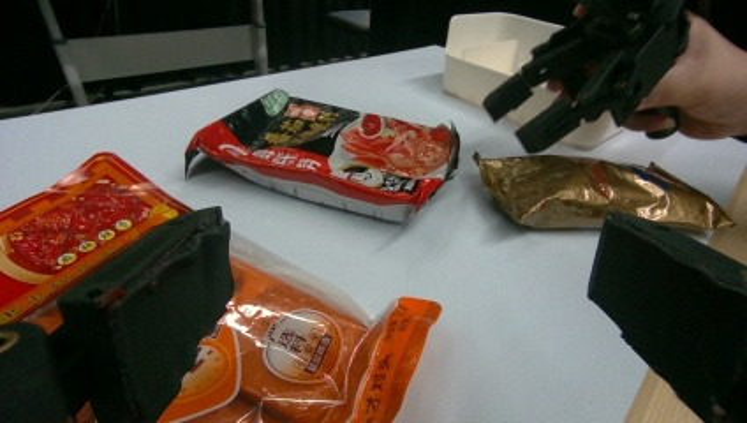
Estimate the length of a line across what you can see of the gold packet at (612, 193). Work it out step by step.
Real size: about 17.2 cm
Opposite edges: (487, 190), (709, 197)
Size in the image = sqrt((709 - 487)^2 + (197 - 190)^2) = 222 px
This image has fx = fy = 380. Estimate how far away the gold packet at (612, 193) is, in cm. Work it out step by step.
Distance from the camera = focal length * real size / size in the image = 380 * 17.2 / 222 = 29.4 cm
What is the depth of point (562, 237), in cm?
28.5
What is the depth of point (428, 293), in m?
0.23
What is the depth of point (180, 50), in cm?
158.3
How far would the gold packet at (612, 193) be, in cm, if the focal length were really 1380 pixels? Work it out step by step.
Distance from the camera = focal length * real size / size in the image = 1380 * 17.2 / 222 = 106.9 cm
